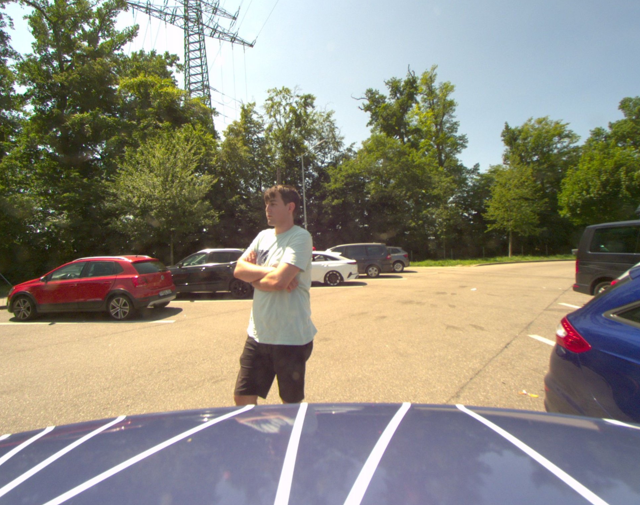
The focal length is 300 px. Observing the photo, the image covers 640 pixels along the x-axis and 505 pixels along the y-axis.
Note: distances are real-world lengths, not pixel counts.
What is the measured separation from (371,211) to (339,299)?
69.2ft

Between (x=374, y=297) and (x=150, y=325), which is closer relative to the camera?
(x=150, y=325)

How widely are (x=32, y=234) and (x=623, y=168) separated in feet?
141

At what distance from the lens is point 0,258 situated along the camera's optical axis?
65.9 feet

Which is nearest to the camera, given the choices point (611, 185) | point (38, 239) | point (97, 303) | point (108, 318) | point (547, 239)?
point (97, 303)

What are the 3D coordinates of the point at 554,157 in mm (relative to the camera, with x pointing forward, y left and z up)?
(39789, -29411, 11995)

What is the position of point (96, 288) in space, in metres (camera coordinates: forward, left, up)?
(6.61, 5.05, -0.81)

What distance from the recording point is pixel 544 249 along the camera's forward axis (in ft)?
128

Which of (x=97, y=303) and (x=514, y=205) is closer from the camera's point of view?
(x=97, y=303)

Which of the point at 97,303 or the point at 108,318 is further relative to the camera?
the point at 108,318

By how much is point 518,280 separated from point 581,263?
274 inches

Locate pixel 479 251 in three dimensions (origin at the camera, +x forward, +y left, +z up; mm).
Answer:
(35709, -18089, 95)

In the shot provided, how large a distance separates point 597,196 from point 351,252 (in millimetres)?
23461

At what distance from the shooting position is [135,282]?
6685 millimetres

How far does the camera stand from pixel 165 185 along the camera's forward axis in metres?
15.7

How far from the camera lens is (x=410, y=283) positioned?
1319 cm

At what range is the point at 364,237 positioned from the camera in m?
26.6

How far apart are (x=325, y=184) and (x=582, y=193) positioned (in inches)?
838

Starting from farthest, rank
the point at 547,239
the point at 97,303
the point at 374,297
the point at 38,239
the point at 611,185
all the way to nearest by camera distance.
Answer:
the point at 547,239, the point at 611,185, the point at 38,239, the point at 374,297, the point at 97,303

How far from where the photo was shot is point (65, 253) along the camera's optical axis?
19.1m

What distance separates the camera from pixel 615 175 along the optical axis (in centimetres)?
2506

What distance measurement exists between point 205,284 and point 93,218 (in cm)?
1621

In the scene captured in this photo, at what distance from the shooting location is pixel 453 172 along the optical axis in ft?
114
